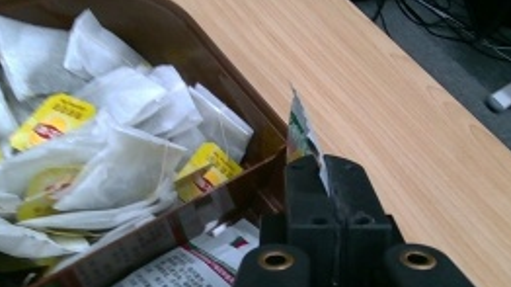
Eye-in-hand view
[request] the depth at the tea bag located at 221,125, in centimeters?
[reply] 21 centimeters
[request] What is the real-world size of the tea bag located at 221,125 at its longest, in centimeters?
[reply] 3 centimeters
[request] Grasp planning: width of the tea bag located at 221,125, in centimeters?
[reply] 2 centimeters
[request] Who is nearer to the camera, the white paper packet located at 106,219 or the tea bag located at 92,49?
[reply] the white paper packet
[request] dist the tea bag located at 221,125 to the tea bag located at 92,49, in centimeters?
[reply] 8 centimeters
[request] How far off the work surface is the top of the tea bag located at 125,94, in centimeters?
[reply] 6 centimeters
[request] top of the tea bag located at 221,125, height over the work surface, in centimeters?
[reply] 5 centimeters
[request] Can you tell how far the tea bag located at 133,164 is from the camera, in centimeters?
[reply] 18 centimeters
